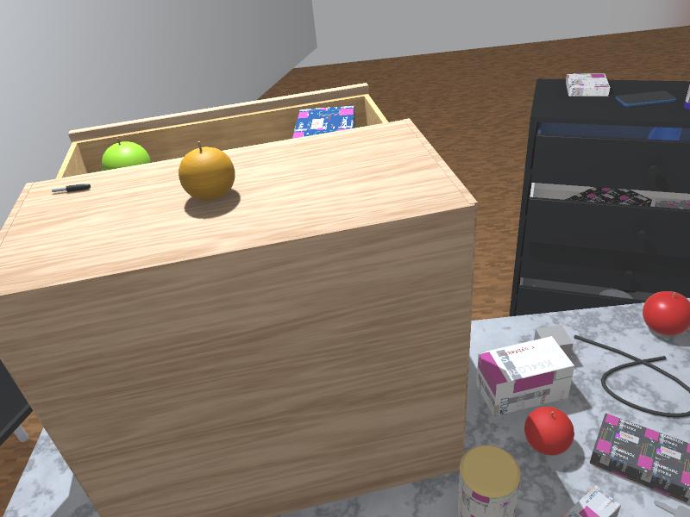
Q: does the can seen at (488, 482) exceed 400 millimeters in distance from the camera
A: yes
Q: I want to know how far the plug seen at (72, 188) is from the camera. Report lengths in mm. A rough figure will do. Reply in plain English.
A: About 670 millimeters.
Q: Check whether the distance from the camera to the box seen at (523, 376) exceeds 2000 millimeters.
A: no
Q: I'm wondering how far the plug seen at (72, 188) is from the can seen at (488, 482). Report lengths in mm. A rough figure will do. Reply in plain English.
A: I'd say 612 millimeters.
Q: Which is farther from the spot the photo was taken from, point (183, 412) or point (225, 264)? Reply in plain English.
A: It's point (183, 412).
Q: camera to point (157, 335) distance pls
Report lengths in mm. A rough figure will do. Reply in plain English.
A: About 580 millimeters from the camera.
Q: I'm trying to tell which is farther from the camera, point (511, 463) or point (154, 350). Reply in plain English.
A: Point (511, 463) is further away.
